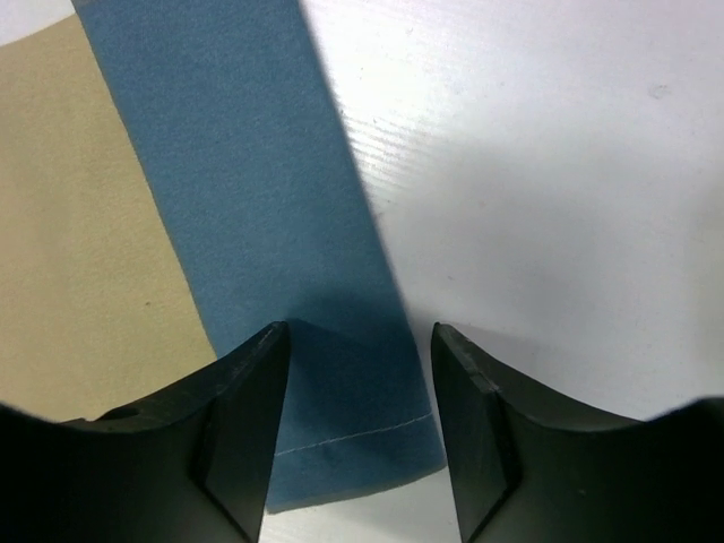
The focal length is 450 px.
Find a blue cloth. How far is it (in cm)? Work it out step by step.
Location: (217, 85)
Edge pixels: (181, 264), (363, 193)
Apparent size = √((363 − 181)² + (264 − 193)²) = 195 px
True size ≈ 6.7 cm
Depth = focal length × true size / apparent size = 450 × 6.7 / 195 = 15.5 cm
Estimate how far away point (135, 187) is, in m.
0.150
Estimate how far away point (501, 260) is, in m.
0.144
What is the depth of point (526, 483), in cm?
6.5
